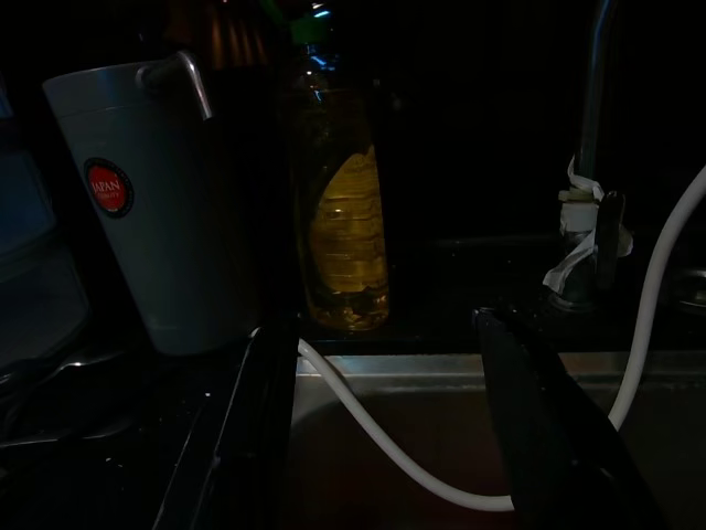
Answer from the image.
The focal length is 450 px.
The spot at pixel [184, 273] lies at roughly 366 millimeters from the camera.
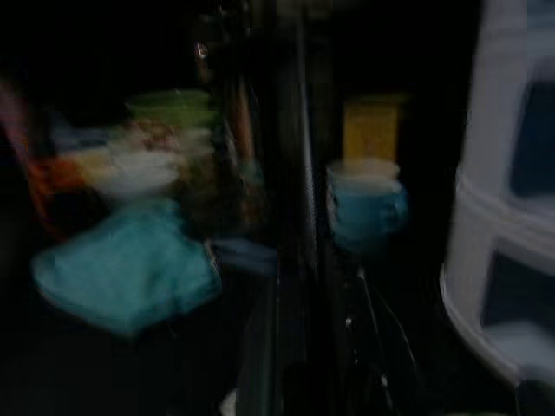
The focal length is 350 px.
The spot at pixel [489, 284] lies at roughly 237 millimeters from the camera.
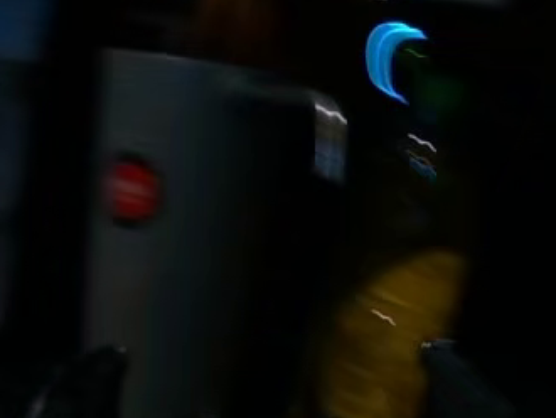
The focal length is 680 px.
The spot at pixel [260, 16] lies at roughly 496 millimeters from the camera.
